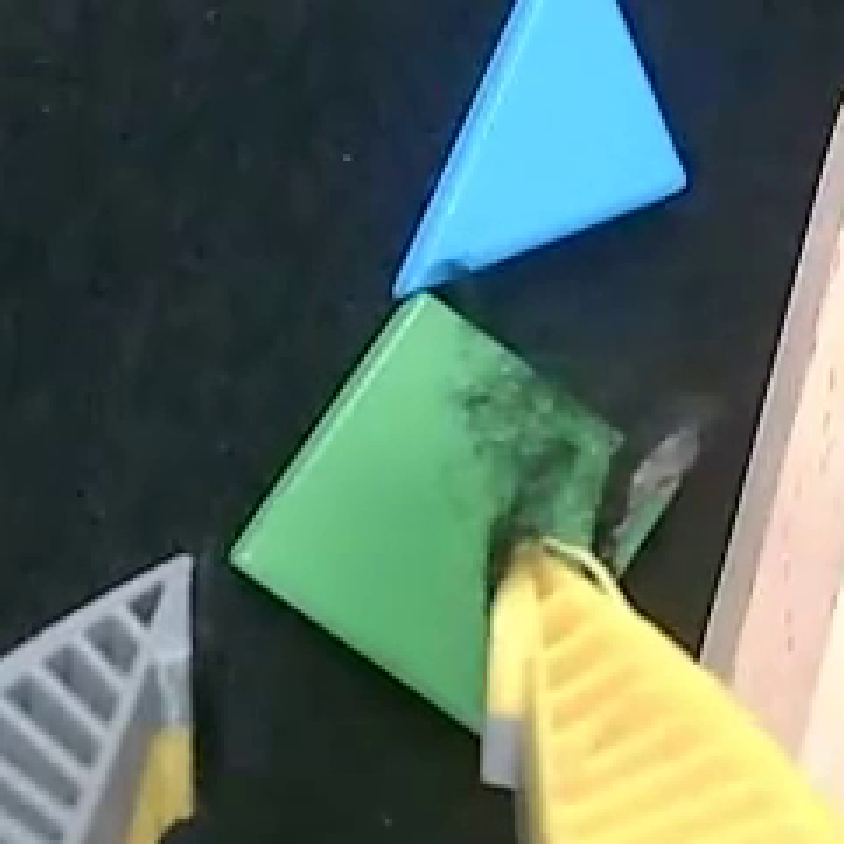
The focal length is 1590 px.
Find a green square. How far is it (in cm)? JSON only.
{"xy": [443, 439], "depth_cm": 16.2}
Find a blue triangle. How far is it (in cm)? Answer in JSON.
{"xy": [565, 148], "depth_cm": 16.5}
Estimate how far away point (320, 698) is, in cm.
16.7
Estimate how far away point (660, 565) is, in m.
0.172
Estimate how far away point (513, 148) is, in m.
0.165
